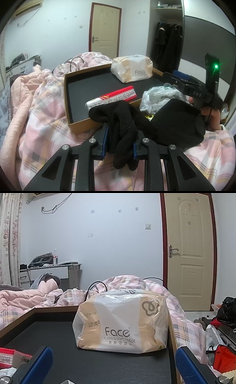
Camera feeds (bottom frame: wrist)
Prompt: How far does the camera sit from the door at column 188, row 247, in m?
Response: Around 2.136 m.

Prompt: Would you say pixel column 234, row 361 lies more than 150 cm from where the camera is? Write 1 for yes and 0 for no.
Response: 0

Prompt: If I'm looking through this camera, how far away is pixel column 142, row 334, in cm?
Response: I'd estimate 20.0 cm.

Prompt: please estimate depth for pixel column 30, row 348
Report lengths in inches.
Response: Estimated at 9.2 in.

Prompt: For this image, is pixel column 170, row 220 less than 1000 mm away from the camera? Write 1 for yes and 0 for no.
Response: 0

